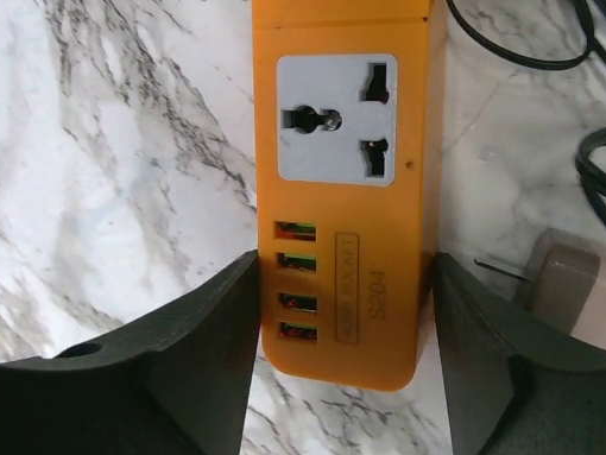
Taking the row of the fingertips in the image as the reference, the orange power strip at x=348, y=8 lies above it.
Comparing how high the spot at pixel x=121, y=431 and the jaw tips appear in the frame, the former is lower.
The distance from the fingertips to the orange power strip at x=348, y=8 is 8 cm.
